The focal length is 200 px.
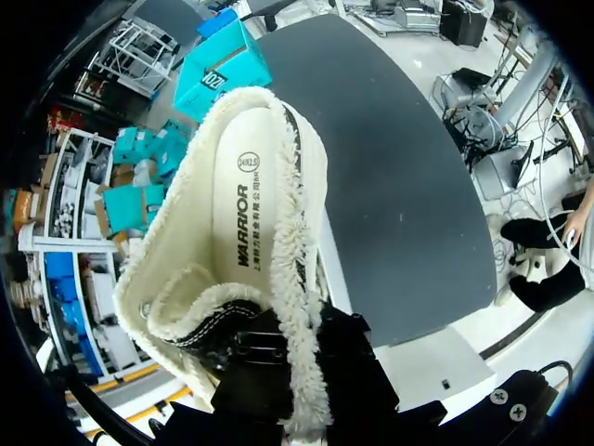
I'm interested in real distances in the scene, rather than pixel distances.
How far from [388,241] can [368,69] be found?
18.64 inches

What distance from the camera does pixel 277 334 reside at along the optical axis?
0.073 meters

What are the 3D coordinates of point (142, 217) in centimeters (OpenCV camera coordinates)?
(-122.4, -8.2, 112.7)

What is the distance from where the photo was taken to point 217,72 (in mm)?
372

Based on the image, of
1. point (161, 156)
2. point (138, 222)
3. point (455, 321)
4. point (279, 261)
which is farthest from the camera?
point (161, 156)

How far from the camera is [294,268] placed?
0.289 ft

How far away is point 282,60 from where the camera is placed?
48.6 cm

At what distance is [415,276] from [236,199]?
365 millimetres

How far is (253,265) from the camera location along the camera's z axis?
5.50 inches

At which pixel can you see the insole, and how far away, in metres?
(242, 209), 0.134 metres

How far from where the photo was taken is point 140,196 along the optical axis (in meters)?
1.116

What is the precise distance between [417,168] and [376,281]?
25.2 centimetres

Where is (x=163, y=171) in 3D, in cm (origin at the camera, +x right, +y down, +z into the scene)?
(-128.1, -52.6, 142.1)

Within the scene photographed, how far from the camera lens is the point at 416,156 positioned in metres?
0.354

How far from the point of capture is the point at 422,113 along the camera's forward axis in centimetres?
34.8

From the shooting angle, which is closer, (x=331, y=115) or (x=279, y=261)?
(x=279, y=261)

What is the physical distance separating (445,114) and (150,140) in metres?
2.467

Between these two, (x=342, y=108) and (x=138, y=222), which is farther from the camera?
(x=138, y=222)
